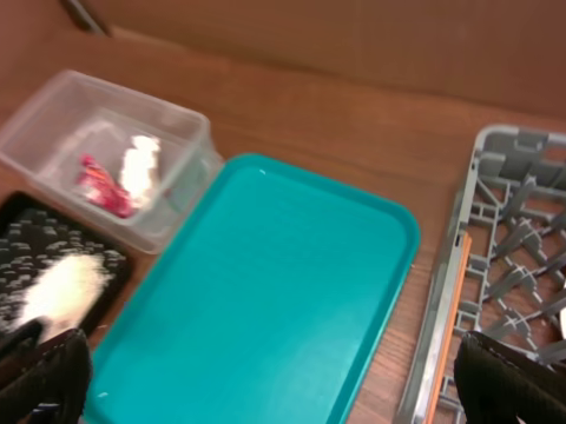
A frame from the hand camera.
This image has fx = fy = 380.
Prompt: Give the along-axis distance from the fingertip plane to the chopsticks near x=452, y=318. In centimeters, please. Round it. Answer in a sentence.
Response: For the fingertips to be even with the chopsticks near x=452, y=318, the arm must advance 21 cm.

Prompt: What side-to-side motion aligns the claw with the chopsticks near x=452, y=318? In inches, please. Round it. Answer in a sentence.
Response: To line the gripper up with the chopsticks near x=452, y=318, it needs to move 7 in right.

